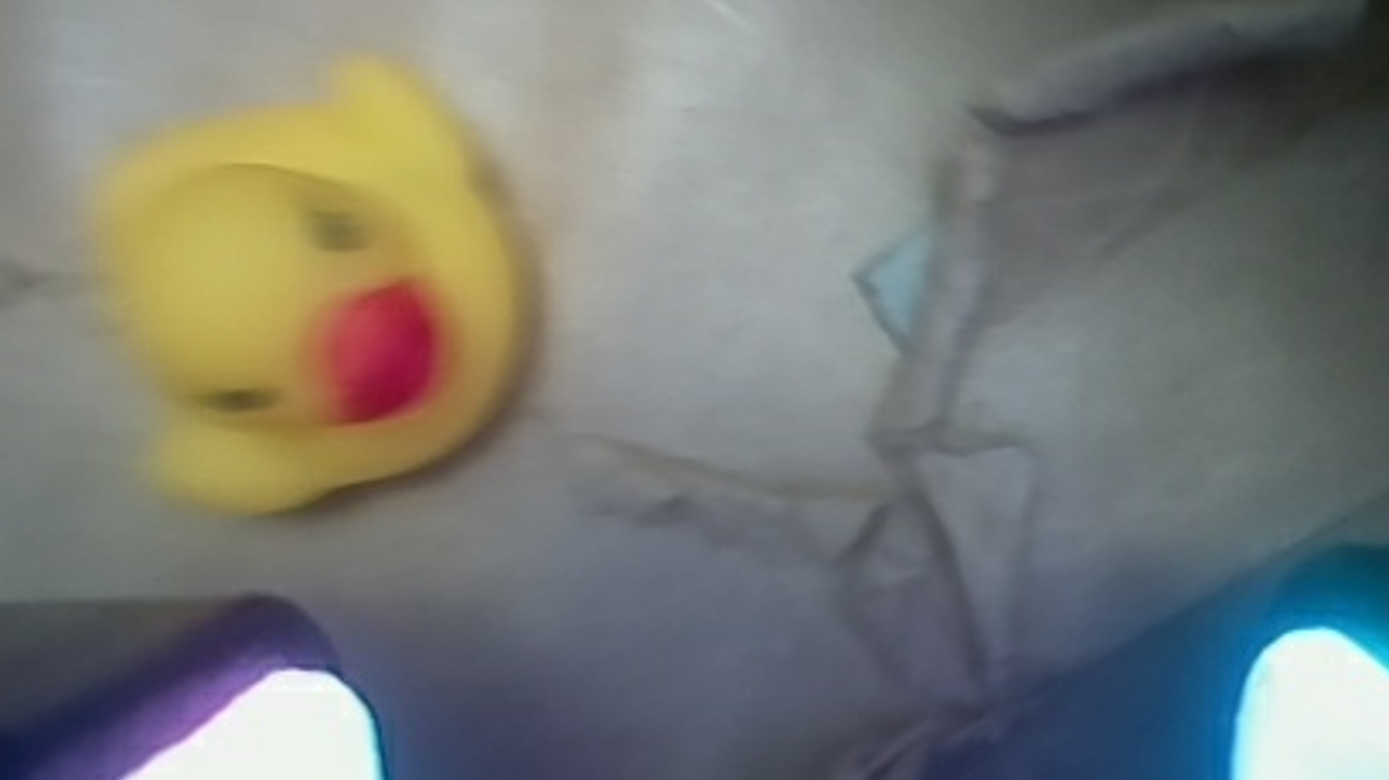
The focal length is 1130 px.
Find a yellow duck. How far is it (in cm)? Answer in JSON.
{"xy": [314, 274], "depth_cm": 7.0}
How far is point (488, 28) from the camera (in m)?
0.096
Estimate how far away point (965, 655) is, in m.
0.091
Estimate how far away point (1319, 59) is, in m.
0.093
